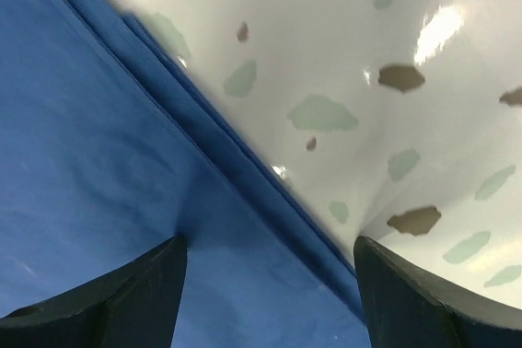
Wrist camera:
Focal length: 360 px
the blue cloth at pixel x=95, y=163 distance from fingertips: 74 mm
